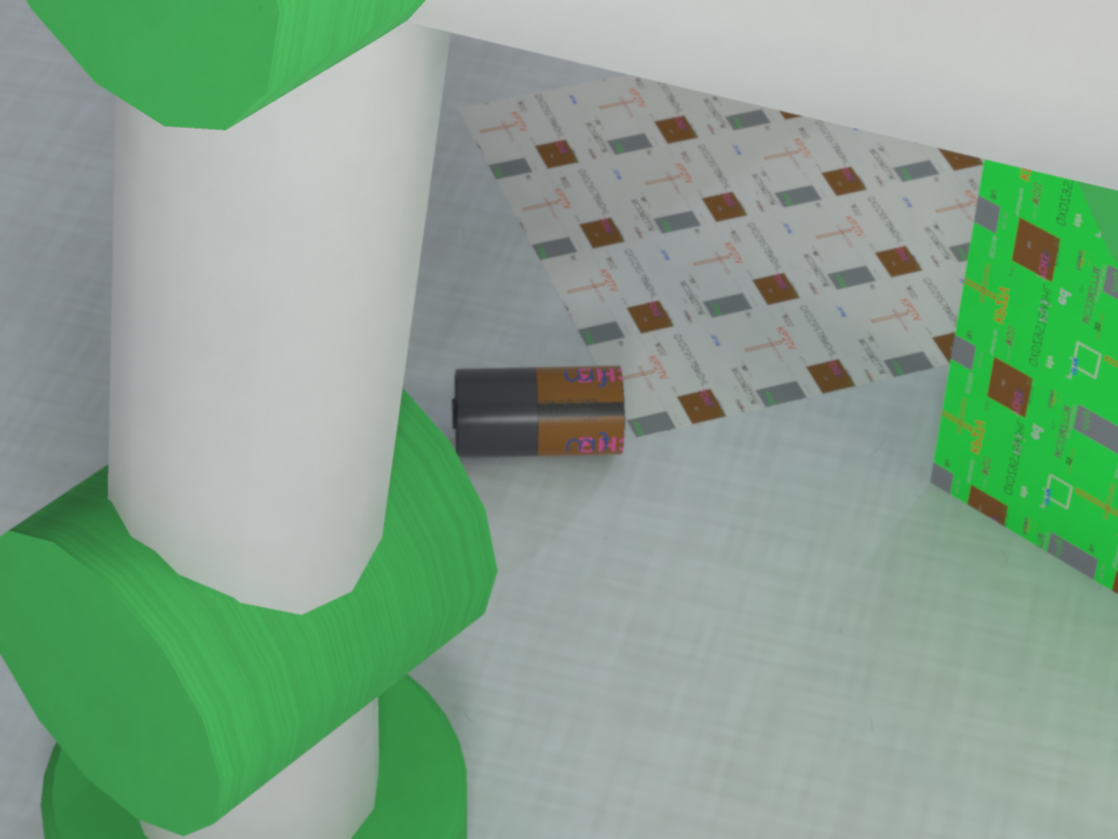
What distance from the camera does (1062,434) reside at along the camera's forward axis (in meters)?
0.99

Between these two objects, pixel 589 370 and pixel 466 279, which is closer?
pixel 589 370

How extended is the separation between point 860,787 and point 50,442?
32.7 cm

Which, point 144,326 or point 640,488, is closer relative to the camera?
point 144,326

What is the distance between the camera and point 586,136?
1194 mm

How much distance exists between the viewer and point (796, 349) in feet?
3.62

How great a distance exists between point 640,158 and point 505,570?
241 mm

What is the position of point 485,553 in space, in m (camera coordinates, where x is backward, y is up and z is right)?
(-0.835, -0.039, -0.021)

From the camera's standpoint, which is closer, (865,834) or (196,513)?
(196,513)

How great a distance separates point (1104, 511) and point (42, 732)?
1.220ft

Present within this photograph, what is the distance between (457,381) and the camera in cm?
103.6

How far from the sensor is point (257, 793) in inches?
33.19

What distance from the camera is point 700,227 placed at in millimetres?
1153

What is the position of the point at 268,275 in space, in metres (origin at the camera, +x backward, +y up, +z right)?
(-0.681, 0.034, -0.069)

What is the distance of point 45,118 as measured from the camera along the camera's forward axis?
1.19m

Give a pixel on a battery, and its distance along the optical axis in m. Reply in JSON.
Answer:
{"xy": [538, 411], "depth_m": 1.033}

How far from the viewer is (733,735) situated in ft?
3.16

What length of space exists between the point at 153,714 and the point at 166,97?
0.23m
